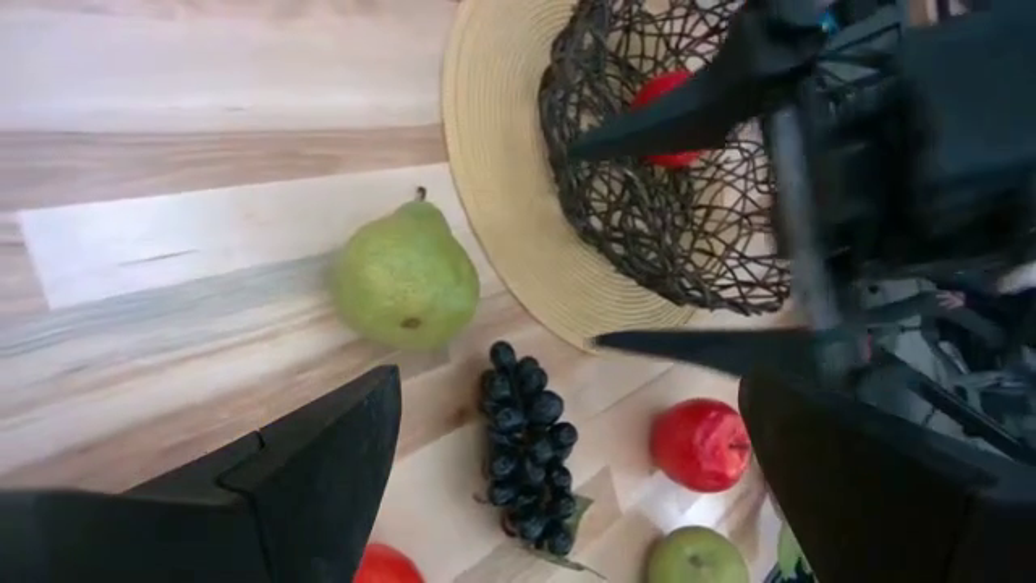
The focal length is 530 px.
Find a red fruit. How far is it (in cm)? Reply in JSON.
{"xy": [700, 434], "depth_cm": 43.3}
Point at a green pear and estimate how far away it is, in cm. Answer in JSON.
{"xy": [696, 557], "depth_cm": 42.1}
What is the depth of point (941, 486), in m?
0.059
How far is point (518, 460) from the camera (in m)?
0.342
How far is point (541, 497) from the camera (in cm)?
34.8
